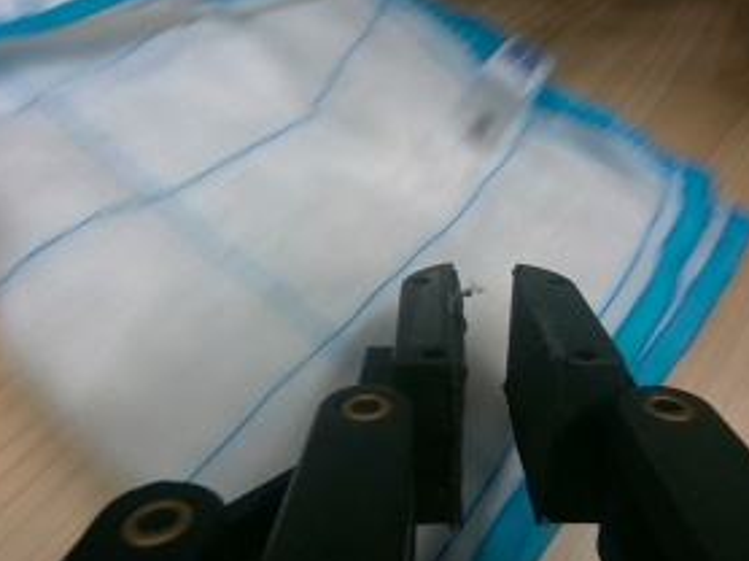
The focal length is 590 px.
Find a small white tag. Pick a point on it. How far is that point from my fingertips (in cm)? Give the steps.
Where the fingertips would meet: pixel (478, 336), depth ≈ 11.4 cm
Small white tag: pixel (510, 79), depth ≈ 18.0 cm
Forward = object depth - fingertip depth = 18.0 - 11.4 = 6.6 cm
Right of the fingertips ≈ 1.6 cm
Down from the fingertips ≈ -7.5 cm
Straight-line distance = √(forward² + right² + down²) = √(6.6² + 1.6² + (-7.5)²) = 10.1 cm
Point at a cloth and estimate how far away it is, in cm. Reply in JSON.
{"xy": [176, 155], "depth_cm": 15.2}
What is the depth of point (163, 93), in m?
0.161
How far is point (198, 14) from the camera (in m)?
0.177
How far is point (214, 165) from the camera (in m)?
0.153
